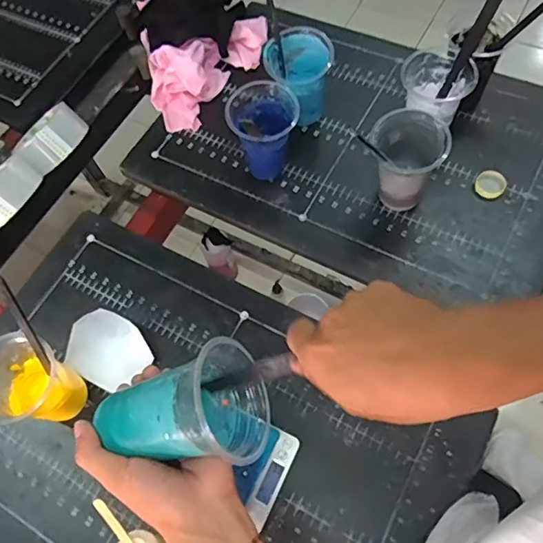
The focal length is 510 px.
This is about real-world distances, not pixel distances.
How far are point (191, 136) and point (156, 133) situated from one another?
5.7 centimetres

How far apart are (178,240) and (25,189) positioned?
1.01 m

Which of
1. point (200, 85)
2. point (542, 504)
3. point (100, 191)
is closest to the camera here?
point (542, 504)

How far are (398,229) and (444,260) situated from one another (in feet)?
0.23

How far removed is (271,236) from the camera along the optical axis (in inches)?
26.73

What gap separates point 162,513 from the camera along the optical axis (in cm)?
35.5

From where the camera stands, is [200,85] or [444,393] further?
[200,85]

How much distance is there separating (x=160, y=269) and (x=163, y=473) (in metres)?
0.34

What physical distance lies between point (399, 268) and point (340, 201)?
0.395ft

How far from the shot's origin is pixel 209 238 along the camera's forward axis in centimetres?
136.7

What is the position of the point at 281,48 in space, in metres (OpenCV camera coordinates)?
(0.013, -0.295, 0.676)

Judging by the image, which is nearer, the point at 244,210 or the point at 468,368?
the point at 468,368

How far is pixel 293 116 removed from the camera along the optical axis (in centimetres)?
64.9

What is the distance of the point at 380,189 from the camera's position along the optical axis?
2.176 feet

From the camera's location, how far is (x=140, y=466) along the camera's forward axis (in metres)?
0.37

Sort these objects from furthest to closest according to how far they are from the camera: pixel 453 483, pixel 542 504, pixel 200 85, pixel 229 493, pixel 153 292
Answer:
pixel 200 85 → pixel 153 292 → pixel 453 483 → pixel 229 493 → pixel 542 504

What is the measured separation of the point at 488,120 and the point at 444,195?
145 millimetres

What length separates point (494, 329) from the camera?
28.6 centimetres

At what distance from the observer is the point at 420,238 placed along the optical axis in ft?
2.15

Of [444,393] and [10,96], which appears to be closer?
[444,393]

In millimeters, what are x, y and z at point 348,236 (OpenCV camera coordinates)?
(100, -45, 667)

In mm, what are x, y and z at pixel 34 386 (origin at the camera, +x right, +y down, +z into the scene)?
(-268, 130, 578)

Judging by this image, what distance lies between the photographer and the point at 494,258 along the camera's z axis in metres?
0.63
